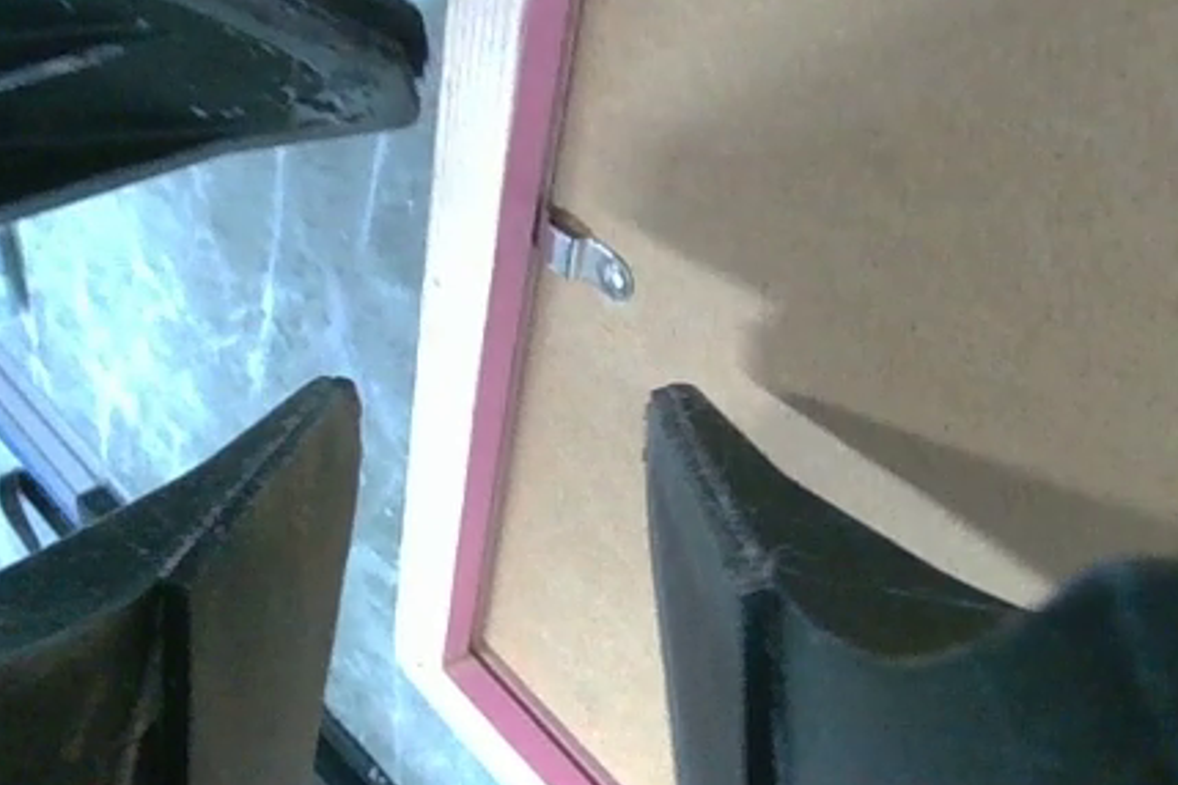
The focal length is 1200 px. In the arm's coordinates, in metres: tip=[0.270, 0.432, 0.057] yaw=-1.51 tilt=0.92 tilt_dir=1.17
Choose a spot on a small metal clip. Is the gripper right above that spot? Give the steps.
Small metal clip: pixel (580, 259)
Where the gripper would land: (671, 321)
Offset right in the image ≈ -0.018 m
Offset up in the image ≈ 0.003 m
Image right, in the arm's axes = (cos(yaw), sin(yaw)) = (cos(-1.51), sin(-1.51)) = (0.061, -0.998)
Image up, in the arm's axes = (-sin(yaw), cos(yaw)) = (0.998, 0.061)
Move = offset right × image right + offset up × image up = -0.018 × (0.061, -0.998) + 0.003 × (0.998, 0.061) = (0.002, 0.018) m
New position = tip + move = (0.270, 0.432) + (0.002, 0.018) = (0.272, 0.450) m
Length of the move = √(0.002² + 0.018²) = 0.018 m
Lined up (within 0.02 m)? 0.018 < 0.02, so yes
